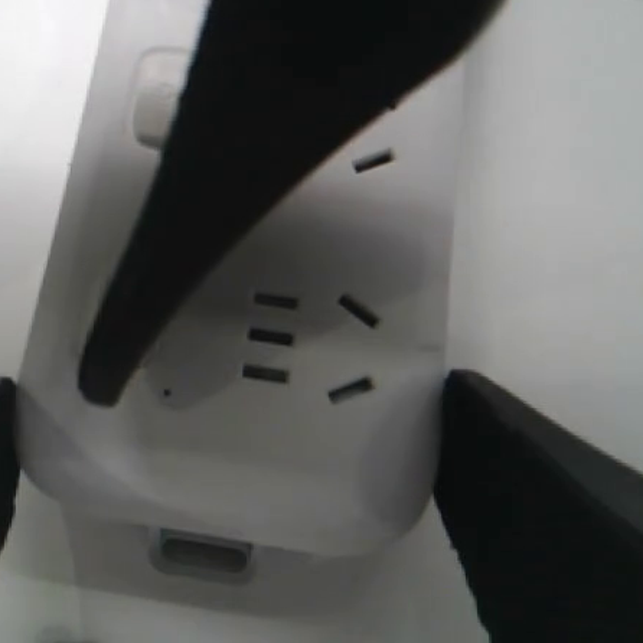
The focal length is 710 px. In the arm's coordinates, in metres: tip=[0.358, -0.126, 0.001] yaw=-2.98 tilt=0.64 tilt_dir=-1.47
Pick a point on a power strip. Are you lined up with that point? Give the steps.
Power strip: at (339, 441)
Spot straight below the gripper: (223, 456)
Error right in the picture: about 0.018 m
Error up in the picture: about 0.002 m
Picture right, in the arm's axes = (cos(yaw), sin(yaw)) = (cos(-2.98), sin(-2.98)) = (-0.987, -0.161)
Picture up, in the arm's axes = (-sin(yaw), cos(yaw)) = (0.161, -0.987)
Move = error right * picture right + error up * picture up = 0.018 * (-0.987, -0.161) + 0.002 * (0.161, -0.987) = (-0.017, -0.005) m
New position = tip + move = (0.358, -0.126) + (-0.017, -0.005) = (0.341, -0.131) m
Distance to move = sqrt((-0.017)^2 + (-0.005)^2) = 0.018 m
Lined up (within 0.02 m)? 0.018 < 0.02, so yes
